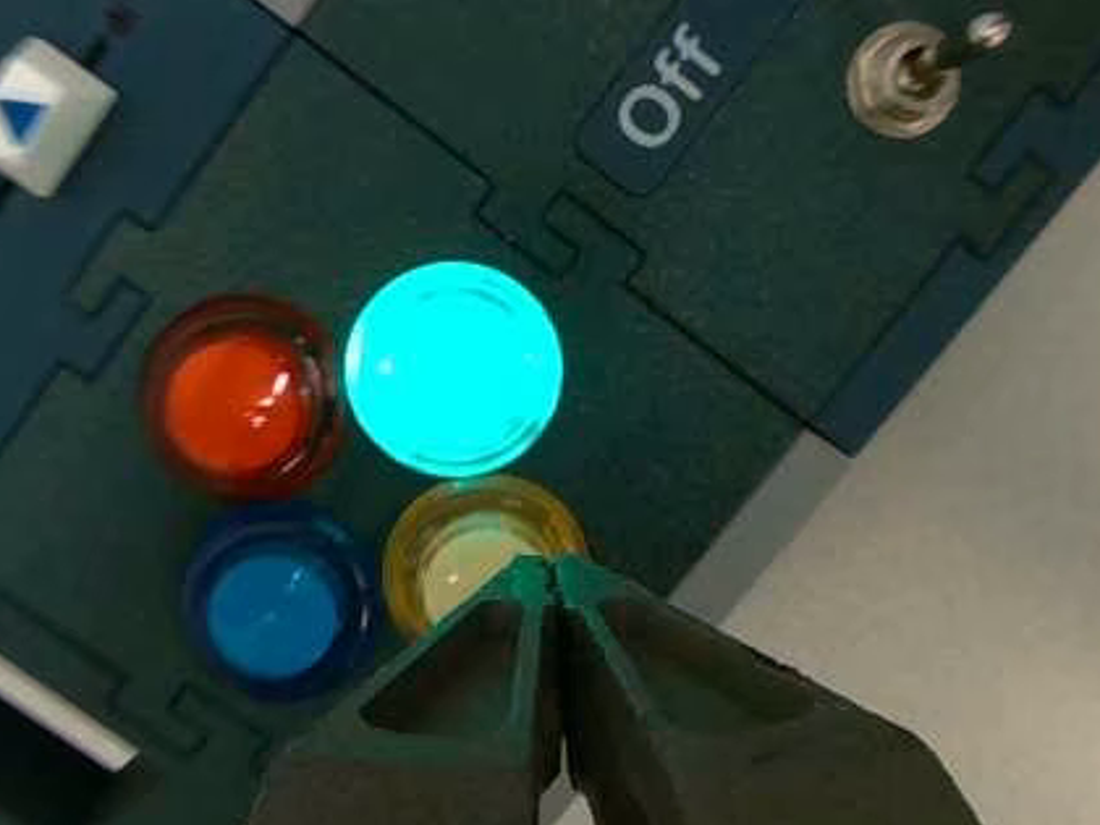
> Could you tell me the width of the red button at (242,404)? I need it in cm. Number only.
2.9
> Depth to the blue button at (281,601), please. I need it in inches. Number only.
7.0
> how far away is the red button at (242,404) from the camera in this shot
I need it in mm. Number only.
170
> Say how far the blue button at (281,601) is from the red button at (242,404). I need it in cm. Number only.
3.2
